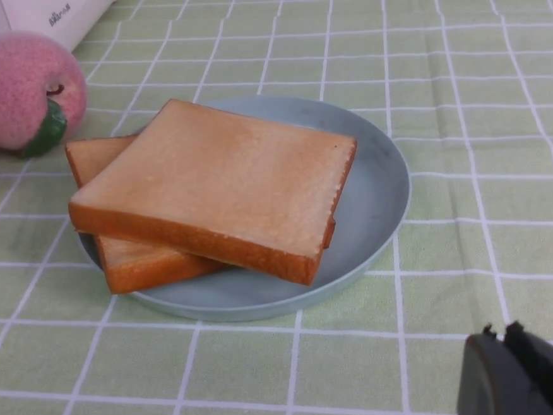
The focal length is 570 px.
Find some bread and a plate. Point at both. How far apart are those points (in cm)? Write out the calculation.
Bread: pixel (222, 190), depth ~ 28.3 cm
Plate: pixel (230, 295), depth ~ 28.7 cm
Difference across the image ~ 5.3 cm
Depth difference = 28.7 - 28.3 = 0.4 cm
Straight-line distance = sqrt(difference across the image**2 + depth difference**2) = sqrt(5.3**2 + 0.4**2) = 5.3 cm
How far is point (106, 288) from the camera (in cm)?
30.2
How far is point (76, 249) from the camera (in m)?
0.33
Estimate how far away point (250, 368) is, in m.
0.26
